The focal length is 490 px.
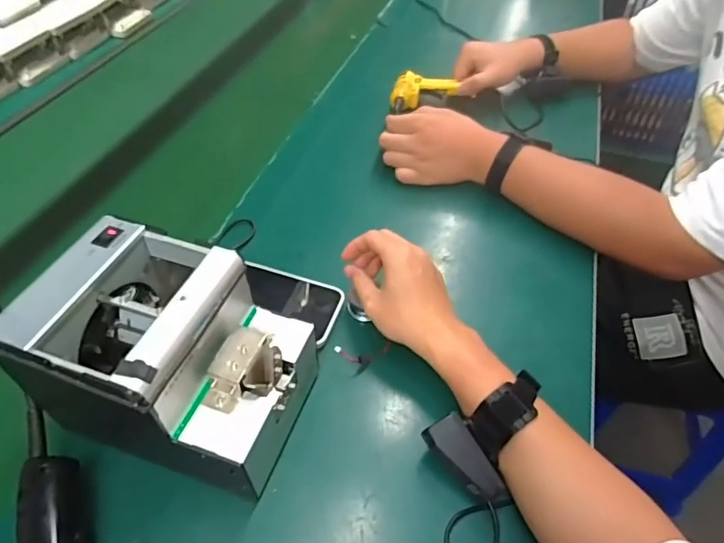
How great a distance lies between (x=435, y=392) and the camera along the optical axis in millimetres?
463

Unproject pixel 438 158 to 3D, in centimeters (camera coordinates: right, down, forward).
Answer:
(10.0, -14.7, 63.9)

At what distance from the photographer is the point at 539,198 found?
596 millimetres

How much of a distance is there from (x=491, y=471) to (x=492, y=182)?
1.257 ft

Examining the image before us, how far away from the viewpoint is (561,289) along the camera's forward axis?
63.2 cm

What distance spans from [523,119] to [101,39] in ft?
2.486

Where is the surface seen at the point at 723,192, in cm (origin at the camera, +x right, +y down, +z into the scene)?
(37.4, -8.1, 49.5)

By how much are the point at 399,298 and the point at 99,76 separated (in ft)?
2.523

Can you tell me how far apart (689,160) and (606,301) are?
0.878 ft

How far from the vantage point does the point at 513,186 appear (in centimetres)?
61.1

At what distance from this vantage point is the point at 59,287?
35.5 centimetres

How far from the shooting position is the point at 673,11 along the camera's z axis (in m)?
0.763

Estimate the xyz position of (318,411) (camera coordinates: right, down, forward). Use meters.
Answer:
(-0.041, 0.133, 0.472)

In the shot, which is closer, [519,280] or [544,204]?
[544,204]

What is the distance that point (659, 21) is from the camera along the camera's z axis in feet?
2.591

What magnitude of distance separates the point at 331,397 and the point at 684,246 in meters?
0.402

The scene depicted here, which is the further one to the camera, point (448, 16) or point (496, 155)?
point (448, 16)

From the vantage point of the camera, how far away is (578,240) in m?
0.591

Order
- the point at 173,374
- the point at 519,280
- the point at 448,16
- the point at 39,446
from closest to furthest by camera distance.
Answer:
the point at 173,374 → the point at 39,446 → the point at 519,280 → the point at 448,16

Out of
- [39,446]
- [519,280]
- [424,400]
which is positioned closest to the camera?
[39,446]

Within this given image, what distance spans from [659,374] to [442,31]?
28.69 inches

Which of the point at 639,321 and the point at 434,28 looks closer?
the point at 639,321

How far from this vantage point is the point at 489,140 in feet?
2.025
